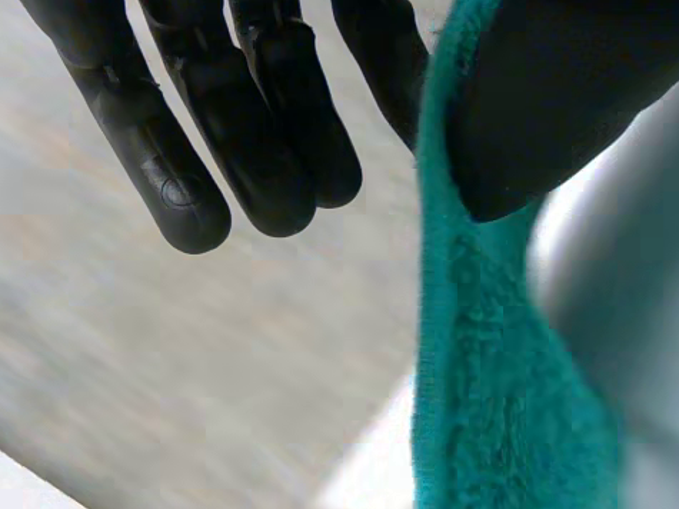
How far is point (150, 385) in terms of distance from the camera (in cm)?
57.7

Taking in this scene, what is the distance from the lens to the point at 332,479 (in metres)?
0.602

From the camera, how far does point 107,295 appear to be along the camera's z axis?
0.568m

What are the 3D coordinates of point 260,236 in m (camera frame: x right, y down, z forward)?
(-0.081, -0.019, 0.584)

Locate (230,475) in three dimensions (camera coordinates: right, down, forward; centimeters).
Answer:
(-11.3, 23.1, 59.1)

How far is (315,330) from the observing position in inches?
23.41

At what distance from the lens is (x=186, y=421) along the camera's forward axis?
583 mm

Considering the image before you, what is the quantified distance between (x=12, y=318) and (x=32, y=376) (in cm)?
6.2

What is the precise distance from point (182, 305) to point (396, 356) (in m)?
0.232

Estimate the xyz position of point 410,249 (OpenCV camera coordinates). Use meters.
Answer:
(0.077, -0.006, 0.604)

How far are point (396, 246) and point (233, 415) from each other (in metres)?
0.246

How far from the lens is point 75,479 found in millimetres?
572

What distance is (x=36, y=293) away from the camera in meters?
0.559

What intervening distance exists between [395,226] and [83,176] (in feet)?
1.056

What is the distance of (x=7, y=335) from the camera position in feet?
1.830

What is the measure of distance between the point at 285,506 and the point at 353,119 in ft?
1.368

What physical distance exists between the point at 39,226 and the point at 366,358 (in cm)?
35.8

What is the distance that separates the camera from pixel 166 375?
578 millimetres
